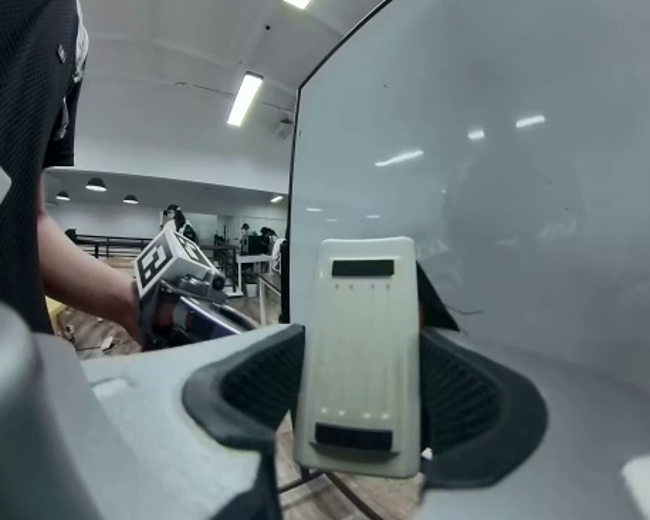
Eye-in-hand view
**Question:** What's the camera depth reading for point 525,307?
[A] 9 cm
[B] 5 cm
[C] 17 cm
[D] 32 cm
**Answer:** C

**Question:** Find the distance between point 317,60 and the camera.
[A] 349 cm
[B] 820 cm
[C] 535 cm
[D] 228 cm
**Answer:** D

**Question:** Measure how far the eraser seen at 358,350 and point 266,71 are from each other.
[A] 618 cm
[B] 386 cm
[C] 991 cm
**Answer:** B

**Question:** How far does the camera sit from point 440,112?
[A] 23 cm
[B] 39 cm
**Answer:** A

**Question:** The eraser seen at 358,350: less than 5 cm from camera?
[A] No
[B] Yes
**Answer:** A

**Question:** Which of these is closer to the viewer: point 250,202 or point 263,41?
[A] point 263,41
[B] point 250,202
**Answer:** A

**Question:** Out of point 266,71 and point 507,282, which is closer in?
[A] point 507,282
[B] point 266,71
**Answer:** A

